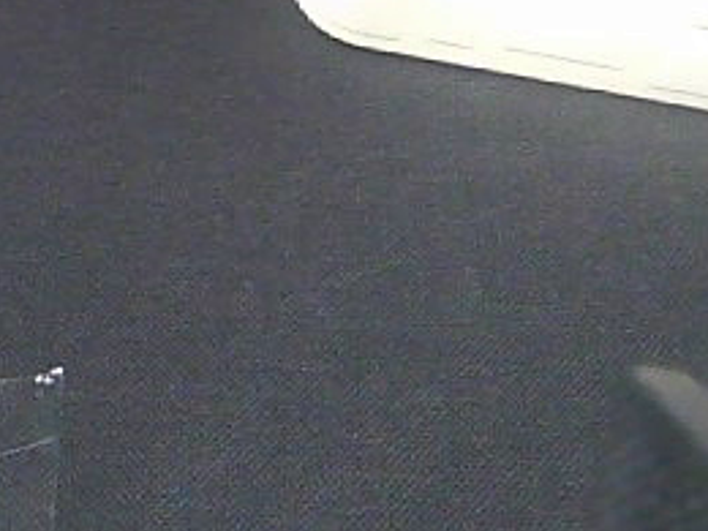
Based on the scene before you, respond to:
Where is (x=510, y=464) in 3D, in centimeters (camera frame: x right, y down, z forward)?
(4.1, 5.2, 37.9)

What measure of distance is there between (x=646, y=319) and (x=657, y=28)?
87mm

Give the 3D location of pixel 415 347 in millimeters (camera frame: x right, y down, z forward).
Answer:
(17, 23, 395)

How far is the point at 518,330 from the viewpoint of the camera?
0.401m

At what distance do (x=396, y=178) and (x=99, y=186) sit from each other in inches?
3.62

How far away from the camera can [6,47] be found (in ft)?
1.437

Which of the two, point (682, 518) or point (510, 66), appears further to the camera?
point (510, 66)

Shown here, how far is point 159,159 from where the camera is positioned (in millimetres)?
421

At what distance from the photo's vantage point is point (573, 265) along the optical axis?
41.5 centimetres

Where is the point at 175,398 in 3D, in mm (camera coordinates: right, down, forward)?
(-49, 37, 378)

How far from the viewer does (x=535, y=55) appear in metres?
0.438

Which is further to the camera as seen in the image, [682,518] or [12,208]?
[12,208]

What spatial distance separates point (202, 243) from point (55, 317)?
49 mm

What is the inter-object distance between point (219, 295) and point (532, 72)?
13.0 cm

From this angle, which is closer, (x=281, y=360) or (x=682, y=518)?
(x=682, y=518)

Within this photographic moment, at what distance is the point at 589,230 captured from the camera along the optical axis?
1.388ft

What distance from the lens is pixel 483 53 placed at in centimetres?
44.2

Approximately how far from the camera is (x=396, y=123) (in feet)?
1.435

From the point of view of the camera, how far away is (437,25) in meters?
0.433

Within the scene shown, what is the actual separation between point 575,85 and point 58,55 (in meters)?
0.170

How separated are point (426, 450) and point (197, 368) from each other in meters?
0.066
